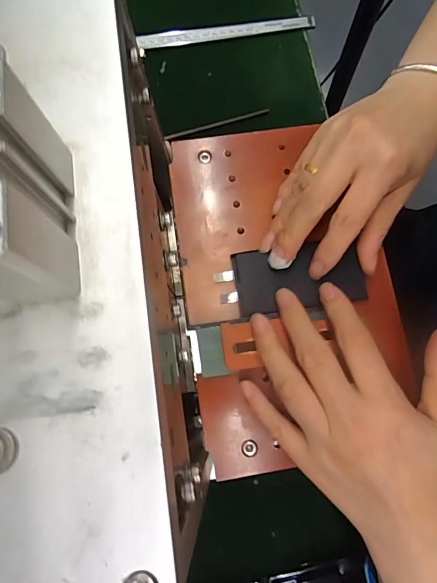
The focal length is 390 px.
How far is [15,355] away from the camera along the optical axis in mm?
119

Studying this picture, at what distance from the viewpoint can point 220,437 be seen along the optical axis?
23.8 cm

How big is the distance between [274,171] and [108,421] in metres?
0.218

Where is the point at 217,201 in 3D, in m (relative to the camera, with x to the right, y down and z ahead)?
(0.000, -0.063, 0.272)

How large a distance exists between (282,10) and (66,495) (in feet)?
1.972

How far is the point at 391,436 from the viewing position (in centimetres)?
19.4

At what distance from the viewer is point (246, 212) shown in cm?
26.9

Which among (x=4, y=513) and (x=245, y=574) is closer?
(x=4, y=513)

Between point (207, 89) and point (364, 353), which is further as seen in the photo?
point (207, 89)

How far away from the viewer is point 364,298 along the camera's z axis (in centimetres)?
25.0

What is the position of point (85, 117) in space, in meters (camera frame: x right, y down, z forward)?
(-0.045, -0.060, 0.137)

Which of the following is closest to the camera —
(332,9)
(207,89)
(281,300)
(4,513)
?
(4,513)

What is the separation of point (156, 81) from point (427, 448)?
0.423 metres

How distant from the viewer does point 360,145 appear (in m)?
0.212

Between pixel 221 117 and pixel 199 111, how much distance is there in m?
0.024

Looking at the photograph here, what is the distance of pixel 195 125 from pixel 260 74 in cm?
9.7

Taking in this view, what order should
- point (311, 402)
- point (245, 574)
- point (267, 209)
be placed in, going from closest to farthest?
point (311, 402), point (267, 209), point (245, 574)

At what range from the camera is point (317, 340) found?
0.691ft

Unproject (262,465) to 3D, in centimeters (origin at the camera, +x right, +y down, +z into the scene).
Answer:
(2.7, 10.5, 23.3)

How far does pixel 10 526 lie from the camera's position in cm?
11.0

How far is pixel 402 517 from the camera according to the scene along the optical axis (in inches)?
7.71

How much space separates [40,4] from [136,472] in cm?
16.6

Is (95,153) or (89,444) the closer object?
(89,444)
